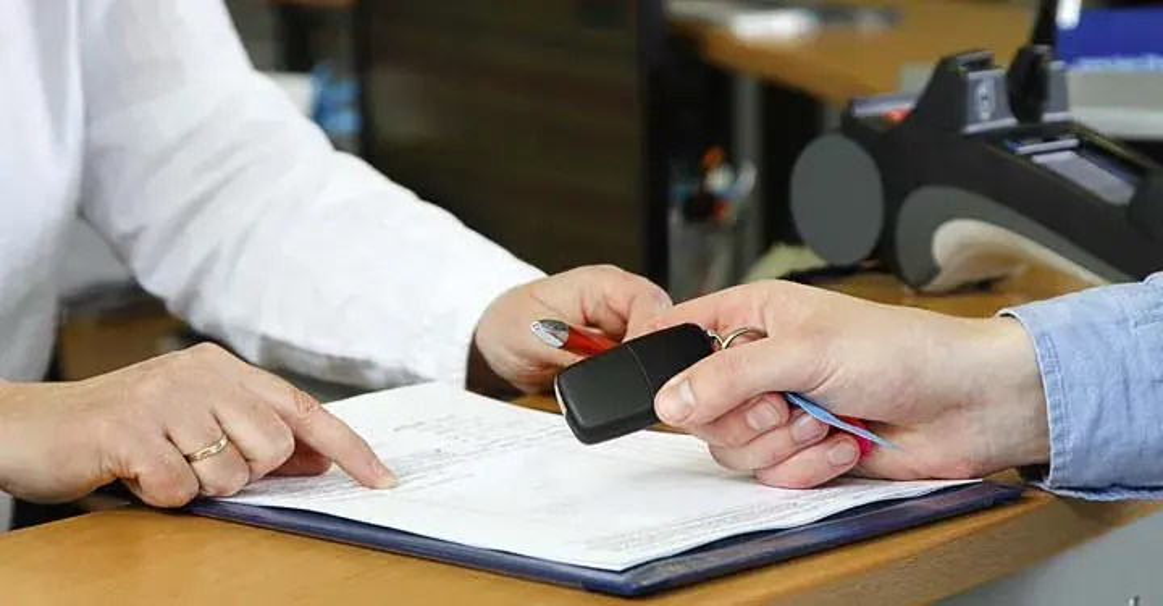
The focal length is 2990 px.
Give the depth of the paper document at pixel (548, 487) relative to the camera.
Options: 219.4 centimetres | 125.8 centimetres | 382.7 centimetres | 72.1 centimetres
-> 125.8 centimetres
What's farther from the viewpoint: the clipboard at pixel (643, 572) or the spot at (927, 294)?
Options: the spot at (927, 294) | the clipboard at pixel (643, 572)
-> the spot at (927, 294)
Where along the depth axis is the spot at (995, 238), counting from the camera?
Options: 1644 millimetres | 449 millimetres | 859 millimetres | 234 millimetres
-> 1644 millimetres
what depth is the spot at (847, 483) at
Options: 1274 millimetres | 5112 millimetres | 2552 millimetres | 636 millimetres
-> 1274 millimetres
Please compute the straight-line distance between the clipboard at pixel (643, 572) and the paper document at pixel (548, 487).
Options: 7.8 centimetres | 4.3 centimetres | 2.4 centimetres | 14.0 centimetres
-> 14.0 centimetres
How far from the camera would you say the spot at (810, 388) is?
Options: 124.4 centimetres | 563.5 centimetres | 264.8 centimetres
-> 124.4 centimetres
